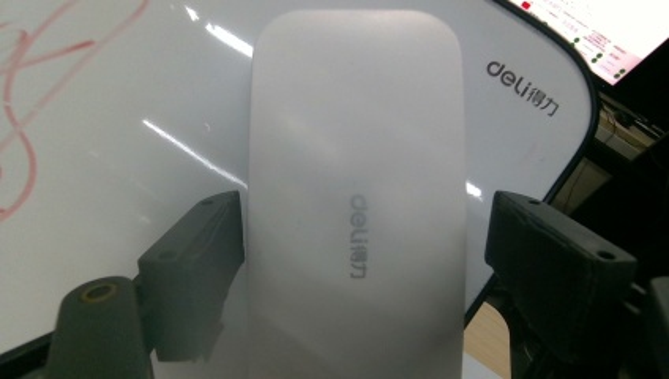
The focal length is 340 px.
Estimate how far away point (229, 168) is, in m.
0.125
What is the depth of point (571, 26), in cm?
128.2
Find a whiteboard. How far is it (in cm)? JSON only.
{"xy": [521, 87], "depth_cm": 12.4}
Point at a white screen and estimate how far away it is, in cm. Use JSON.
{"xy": [608, 37], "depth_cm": 124.9}
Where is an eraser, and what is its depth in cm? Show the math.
Location: (355, 196)
Edges: (250, 195), (464, 195)
Size in the image = 464 - 250 = 214 px
Physical size ≈ 5.6 cm
Distance from the camera = focal length · physical size / size in the image = 340 · 5.6 / 214 = 8.9 cm
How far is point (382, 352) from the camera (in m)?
0.086
